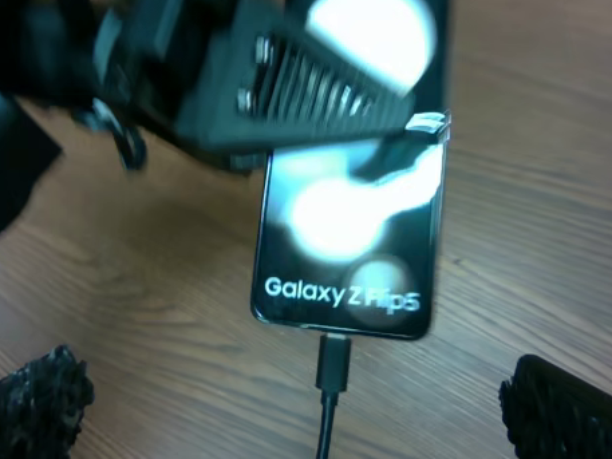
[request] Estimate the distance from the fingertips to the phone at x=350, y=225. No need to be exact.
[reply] 3 in
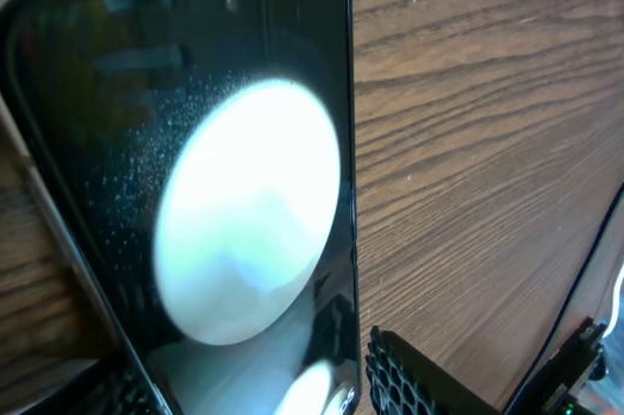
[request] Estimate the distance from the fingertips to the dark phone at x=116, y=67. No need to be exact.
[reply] 3 in
